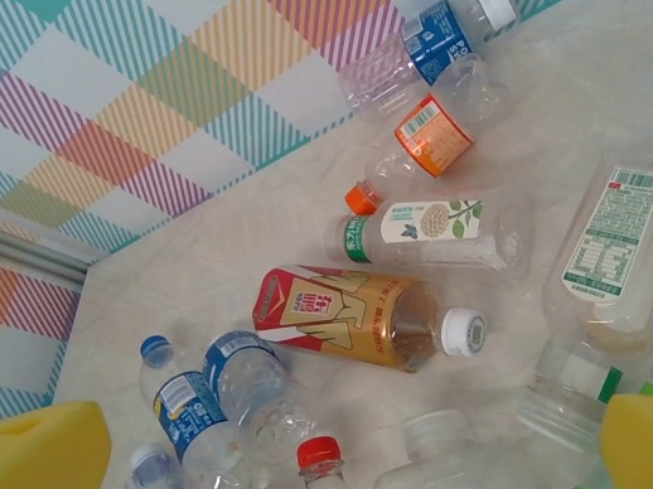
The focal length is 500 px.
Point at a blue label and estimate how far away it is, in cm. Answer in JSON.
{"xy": [435, 40], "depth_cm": 41.4}
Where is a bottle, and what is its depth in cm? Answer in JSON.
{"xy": [385, 320], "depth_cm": 32.1}
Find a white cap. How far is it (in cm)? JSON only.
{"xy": [464, 329], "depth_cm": 30.3}
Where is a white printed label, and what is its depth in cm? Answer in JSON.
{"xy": [600, 264], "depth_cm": 25.6}
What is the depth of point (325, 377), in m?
0.413
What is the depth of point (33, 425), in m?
0.079
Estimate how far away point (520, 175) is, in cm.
37.7
